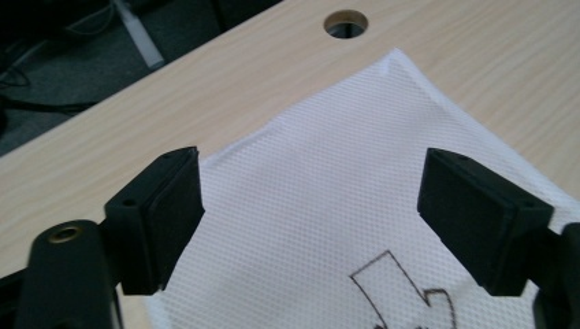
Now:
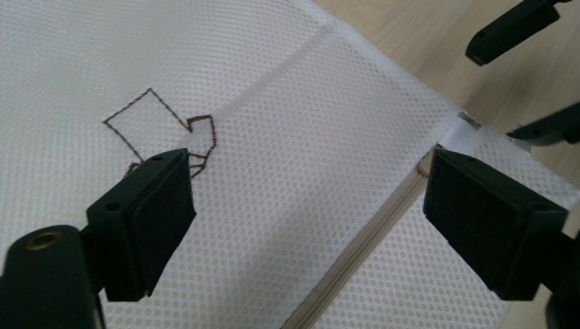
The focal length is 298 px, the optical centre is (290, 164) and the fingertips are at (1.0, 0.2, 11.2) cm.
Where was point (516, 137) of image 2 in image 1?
out of view
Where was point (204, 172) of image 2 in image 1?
out of view
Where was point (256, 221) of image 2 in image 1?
out of view
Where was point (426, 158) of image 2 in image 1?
out of view
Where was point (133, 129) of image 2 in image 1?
[376, 290]
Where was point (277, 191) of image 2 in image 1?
out of view
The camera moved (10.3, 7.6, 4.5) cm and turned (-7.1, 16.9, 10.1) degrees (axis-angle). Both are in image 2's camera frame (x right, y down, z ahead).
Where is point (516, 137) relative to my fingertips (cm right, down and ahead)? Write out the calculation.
Same point in image 1: out of view, so can't triangulate
Estimated depth ~ 18.8 cm
Right of the camera = (x - centre x) * depth / focal length = (516 - 290) * 18.8 / 298 = 14.3 cm
Down from the camera = (y - centre y) * depth / focal length = (137 - 164) * 18.8 / 298 = -1.7 cm
Offset = (right, down, depth) - fingertips = (14.3, -1.7, 18.8) - (1.0, 0.2, 11.2) = (13.3, -1.9, 7.6) cm
Between the fingers? no
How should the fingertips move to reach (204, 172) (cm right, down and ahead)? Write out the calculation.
Same point in image 1: out of view, so can't triangulate
Estimated depth ~ 17.4 cm
Right of the camera = (x - centre x) * depth / focal length = (204 - 290) * 17.4 / 298 = -5.0 cm
Down from the camera = (y - centre y) * depth / focal length = (172 - 164) * 17.4 / 298 = 0.5 cm
Offset = (right, down, depth) - fingertips = (-5.0, 0.5, 17.4) - (1.0, 0.2, 11.2) = (-6.0, 0.3, 6.2) cm
Between the fingers? no
